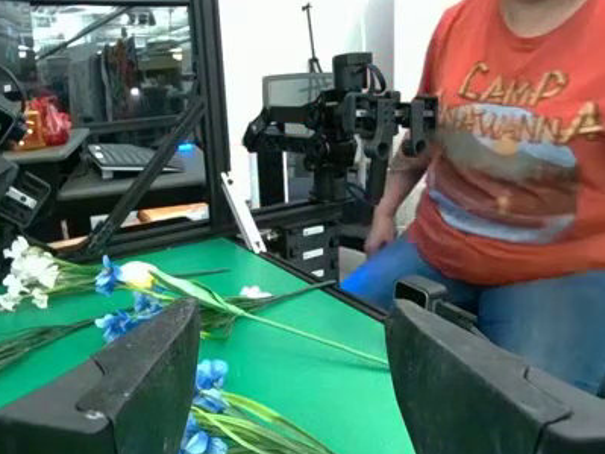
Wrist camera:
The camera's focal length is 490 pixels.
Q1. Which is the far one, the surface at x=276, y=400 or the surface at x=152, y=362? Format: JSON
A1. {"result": "surface at x=276, y=400"}

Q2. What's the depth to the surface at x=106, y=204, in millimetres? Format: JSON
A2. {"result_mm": 1046}

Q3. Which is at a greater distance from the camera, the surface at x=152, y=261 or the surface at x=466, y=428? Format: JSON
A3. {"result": "surface at x=152, y=261"}

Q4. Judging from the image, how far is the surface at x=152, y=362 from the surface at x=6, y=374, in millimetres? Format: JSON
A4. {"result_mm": 470}

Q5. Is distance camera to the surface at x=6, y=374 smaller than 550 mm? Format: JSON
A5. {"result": true}

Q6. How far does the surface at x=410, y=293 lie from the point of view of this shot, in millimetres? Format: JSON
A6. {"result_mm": 490}

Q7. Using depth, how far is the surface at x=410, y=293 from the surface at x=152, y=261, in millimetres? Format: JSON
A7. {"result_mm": 411}

